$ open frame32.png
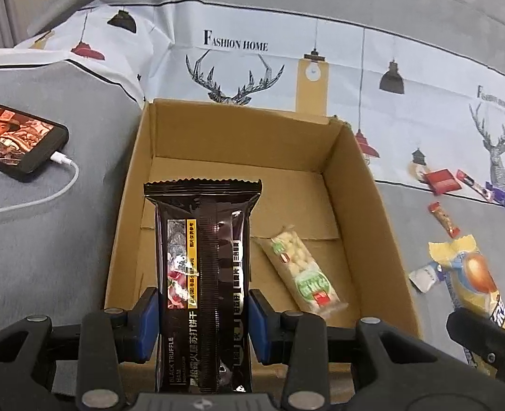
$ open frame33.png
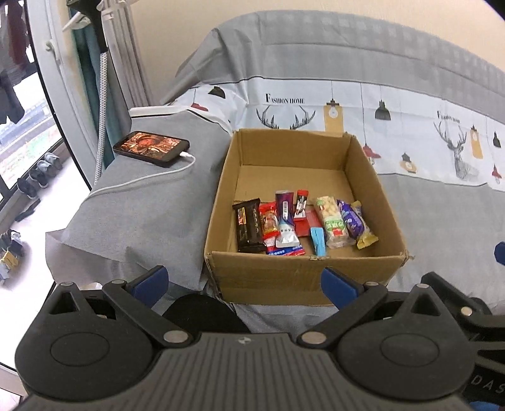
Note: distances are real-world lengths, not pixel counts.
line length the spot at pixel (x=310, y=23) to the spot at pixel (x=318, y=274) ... 75 centimetres.
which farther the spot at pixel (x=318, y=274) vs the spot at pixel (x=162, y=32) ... The spot at pixel (x=162, y=32).
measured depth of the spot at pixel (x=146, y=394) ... 4 centimetres.
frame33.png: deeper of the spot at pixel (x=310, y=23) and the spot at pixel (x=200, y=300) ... The spot at pixel (x=310, y=23).
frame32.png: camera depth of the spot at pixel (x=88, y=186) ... 33 centimetres.
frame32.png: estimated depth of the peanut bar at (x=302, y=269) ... 40 centimetres.
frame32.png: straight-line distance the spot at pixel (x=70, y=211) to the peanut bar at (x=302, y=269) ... 26 centimetres.
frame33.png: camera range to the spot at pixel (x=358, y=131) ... 64 centimetres.
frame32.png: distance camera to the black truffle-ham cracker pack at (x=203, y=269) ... 15 centimetres.
